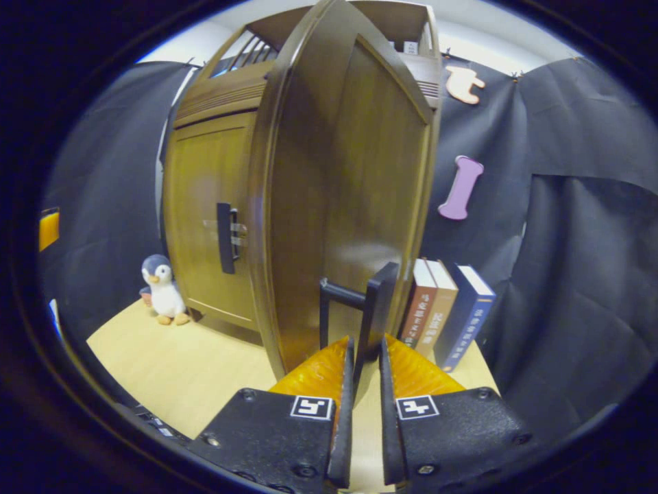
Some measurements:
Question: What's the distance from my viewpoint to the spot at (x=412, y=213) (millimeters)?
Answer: I'd estimate 292 mm.

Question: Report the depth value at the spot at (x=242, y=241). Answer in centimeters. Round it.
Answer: 38 cm.

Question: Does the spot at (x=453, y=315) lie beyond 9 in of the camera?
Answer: Yes.

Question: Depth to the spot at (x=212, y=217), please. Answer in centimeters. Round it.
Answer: It's 39 cm away.

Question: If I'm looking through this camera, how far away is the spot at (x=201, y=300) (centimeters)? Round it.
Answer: Around 49 cm.

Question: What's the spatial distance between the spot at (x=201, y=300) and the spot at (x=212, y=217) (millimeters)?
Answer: Estimated: 260 mm.

